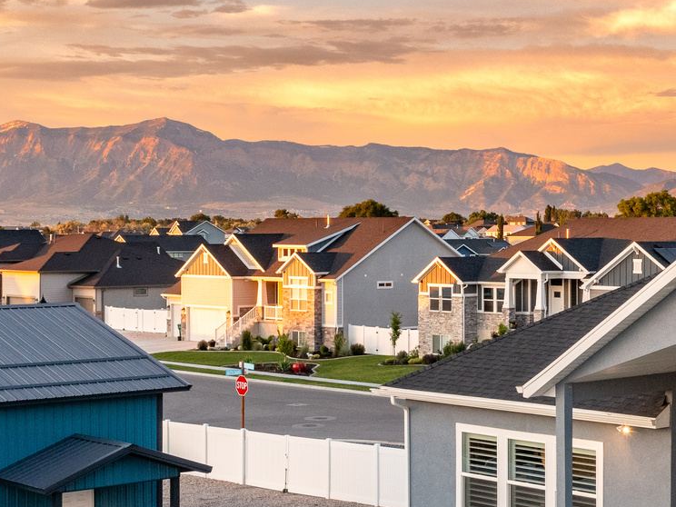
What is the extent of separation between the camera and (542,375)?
46.0ft

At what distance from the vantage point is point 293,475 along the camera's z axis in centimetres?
3269

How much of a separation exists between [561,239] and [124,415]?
48.1 m

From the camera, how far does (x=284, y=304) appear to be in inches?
2890

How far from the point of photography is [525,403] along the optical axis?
16.5 m

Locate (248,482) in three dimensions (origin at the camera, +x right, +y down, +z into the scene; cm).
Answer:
(-226, 580, 3390)

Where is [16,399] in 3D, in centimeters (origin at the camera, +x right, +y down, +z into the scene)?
(-549, 252, 2332)

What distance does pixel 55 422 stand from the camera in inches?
947

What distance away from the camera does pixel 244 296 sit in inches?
3024

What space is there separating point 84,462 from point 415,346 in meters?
43.7

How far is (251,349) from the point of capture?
2861 inches

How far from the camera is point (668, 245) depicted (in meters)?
67.5

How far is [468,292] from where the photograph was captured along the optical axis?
66.0 metres

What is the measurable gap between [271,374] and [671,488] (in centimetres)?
4441

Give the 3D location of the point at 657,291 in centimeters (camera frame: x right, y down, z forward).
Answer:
(310, 37, 1286)

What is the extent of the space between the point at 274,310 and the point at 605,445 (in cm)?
5864

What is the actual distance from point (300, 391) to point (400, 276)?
21283 mm
